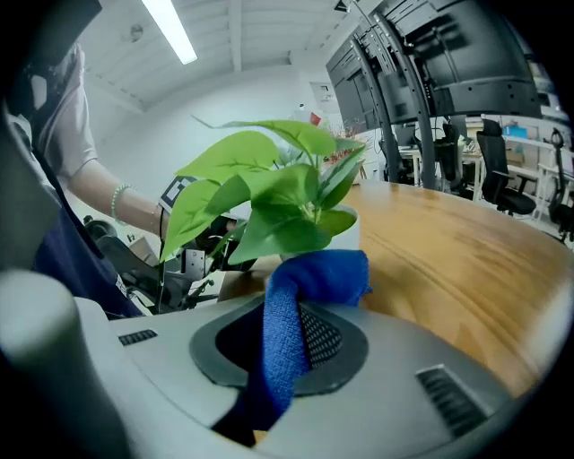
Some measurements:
Guess how far the surface at (211, 316) is from the lens. Reply in plain English.
Answer:
It's about 6 cm away.
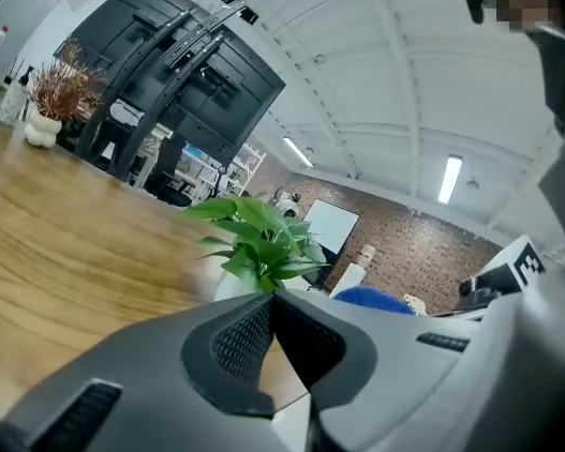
Guess how far the surface at (340, 110) is from the lens. Reply in plain English.
Answer:
It's about 230 cm away.
